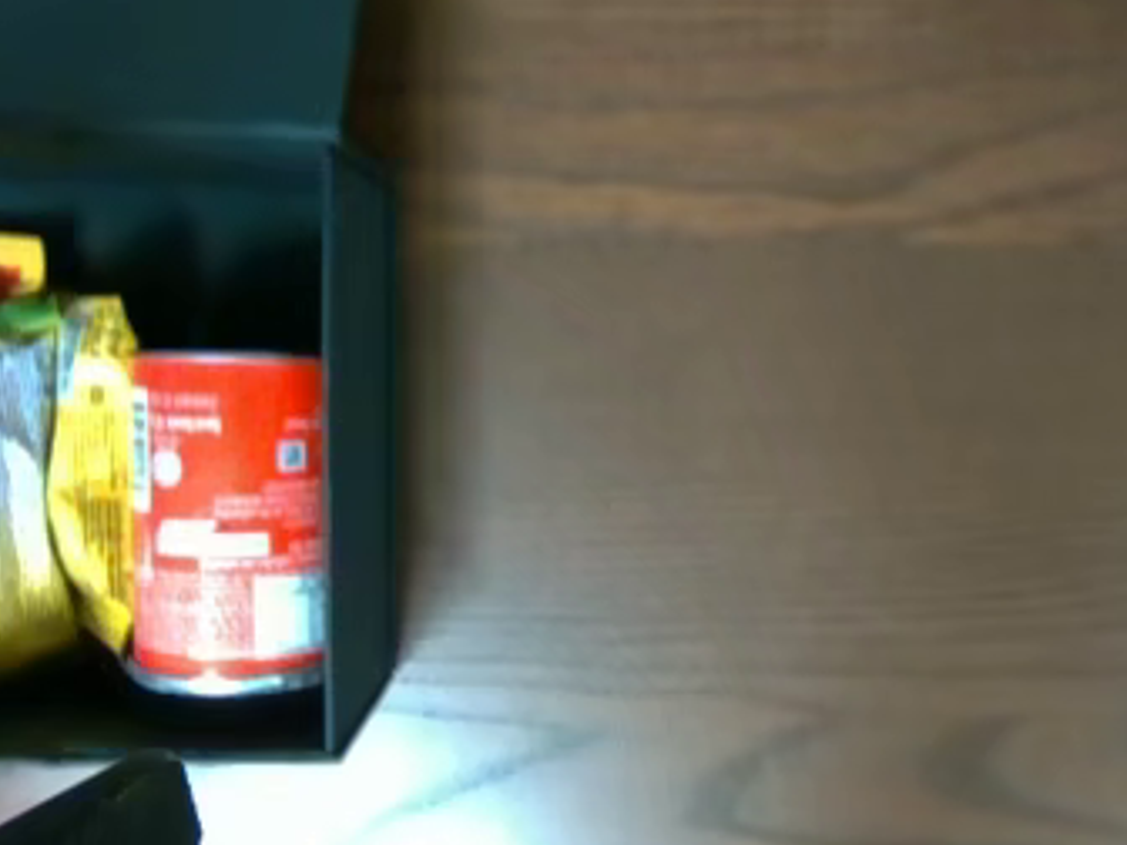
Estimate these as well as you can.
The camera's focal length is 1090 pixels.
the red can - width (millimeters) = 52
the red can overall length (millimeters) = 101
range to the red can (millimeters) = 320
